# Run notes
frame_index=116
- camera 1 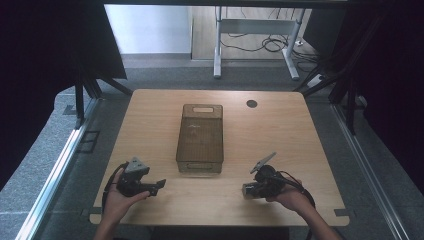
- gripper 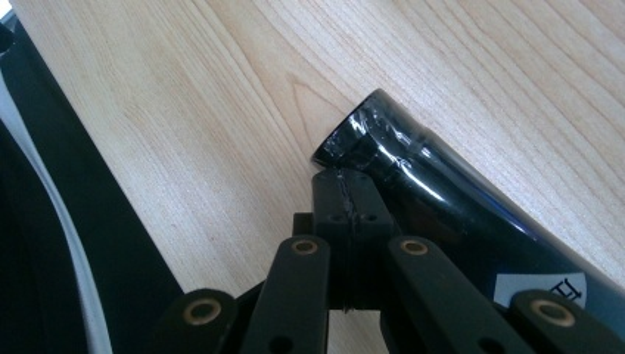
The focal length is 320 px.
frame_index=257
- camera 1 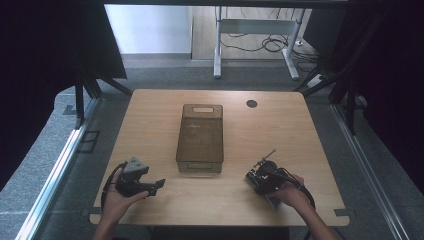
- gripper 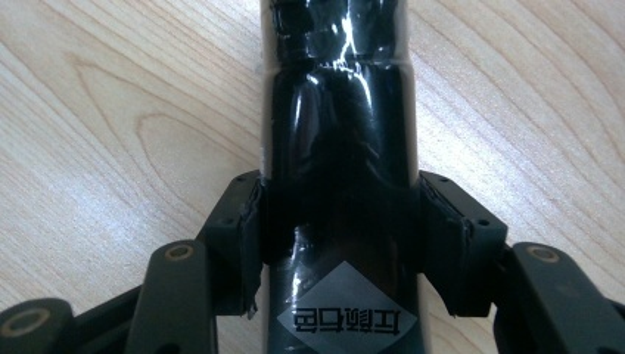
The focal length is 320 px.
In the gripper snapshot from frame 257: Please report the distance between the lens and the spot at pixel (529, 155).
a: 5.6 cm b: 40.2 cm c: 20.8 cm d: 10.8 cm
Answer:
d: 10.8 cm
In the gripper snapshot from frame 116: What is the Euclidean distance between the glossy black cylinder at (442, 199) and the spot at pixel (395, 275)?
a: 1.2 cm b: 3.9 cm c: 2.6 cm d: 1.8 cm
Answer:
b: 3.9 cm
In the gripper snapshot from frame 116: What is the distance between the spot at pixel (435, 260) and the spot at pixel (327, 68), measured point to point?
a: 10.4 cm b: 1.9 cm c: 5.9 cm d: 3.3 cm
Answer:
a: 10.4 cm
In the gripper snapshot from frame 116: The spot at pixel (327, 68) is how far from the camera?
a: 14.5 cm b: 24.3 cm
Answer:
a: 14.5 cm
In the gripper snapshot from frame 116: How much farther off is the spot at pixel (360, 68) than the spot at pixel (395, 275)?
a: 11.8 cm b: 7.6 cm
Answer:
b: 7.6 cm
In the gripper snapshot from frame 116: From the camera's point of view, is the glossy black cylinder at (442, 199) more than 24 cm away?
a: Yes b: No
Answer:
b: No
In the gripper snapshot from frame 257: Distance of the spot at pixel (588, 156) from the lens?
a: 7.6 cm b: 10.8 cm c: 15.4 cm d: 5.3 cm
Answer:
b: 10.8 cm
